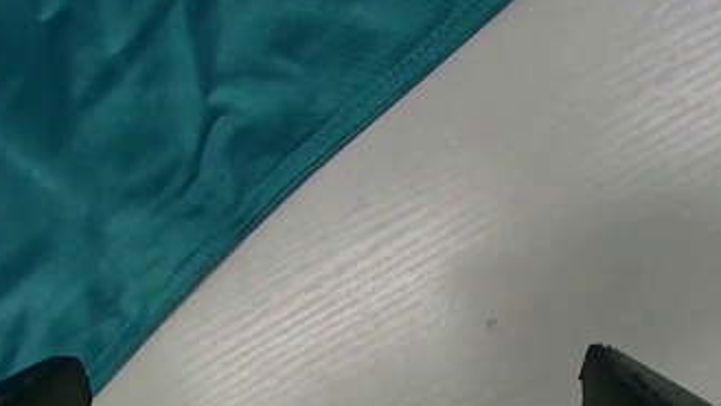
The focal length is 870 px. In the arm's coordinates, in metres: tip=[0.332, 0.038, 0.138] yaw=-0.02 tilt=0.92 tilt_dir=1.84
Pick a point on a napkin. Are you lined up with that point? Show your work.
Napkin: at (97, 18)
Going straight down, the gripper lands at: (483, 324)
Error right in the picture ≈ -0.130 m
Error up in the picture ≈ 0.102 m
Picture right, in the arm's axes = (cos(yaw), sin(yaw)) = (cos(-0.02), sin(-0.02)) = (1.000, -0.020)
Picture up, in the arm's axes = (-sin(yaw), cos(yaw)) = (0.020, 1.000)
Move = error right × picture right + error up × picture up = -0.130 × (1.000, -0.020) + 0.102 × (0.020, 1.000) = (-0.128, 0.105) m
Goal = tip + move = (0.332, 0.038) + (-0.128, 0.105) = (0.204, 0.143) m
Distance to move = √((-0.128)² + 0.105²) = 0.166 m
Lined up (within 0.02 m)? 0.166 ≥ 0.02, so no
